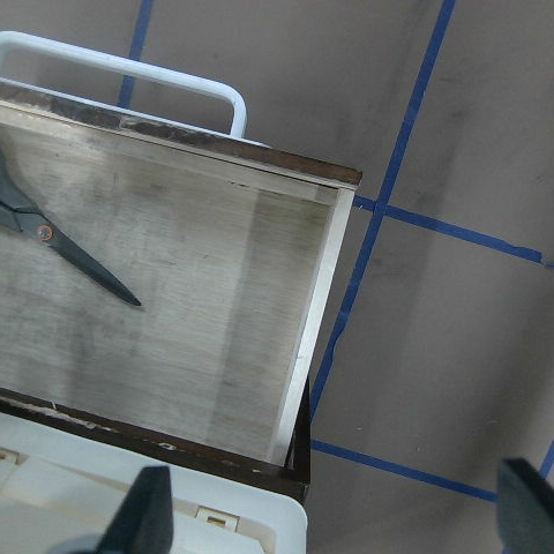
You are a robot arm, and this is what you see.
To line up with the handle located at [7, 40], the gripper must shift left.
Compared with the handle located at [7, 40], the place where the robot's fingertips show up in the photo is lower.
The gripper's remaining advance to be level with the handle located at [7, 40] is 17.9 cm.
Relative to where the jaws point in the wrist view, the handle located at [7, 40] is 18.3 cm up.
